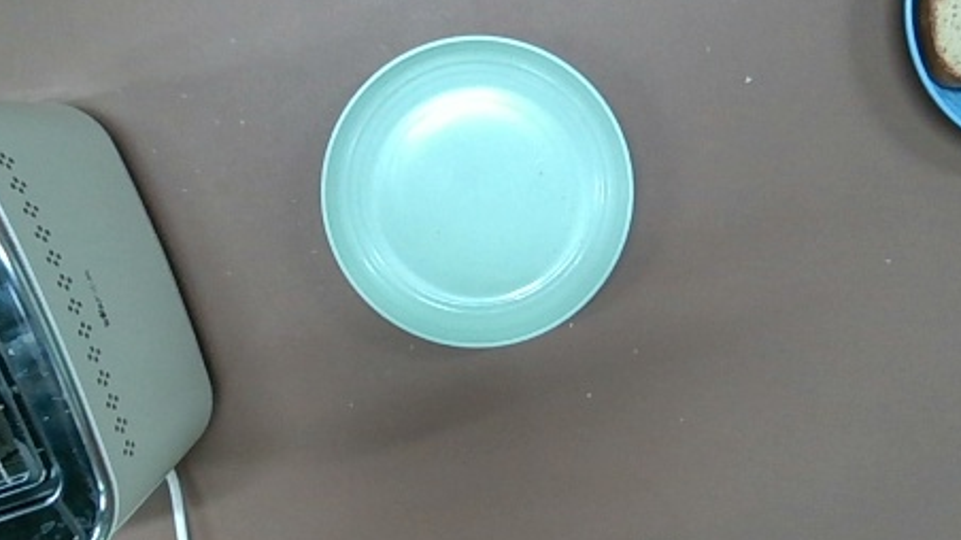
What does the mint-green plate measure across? 19.8 cm
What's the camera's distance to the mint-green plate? 54.3 cm
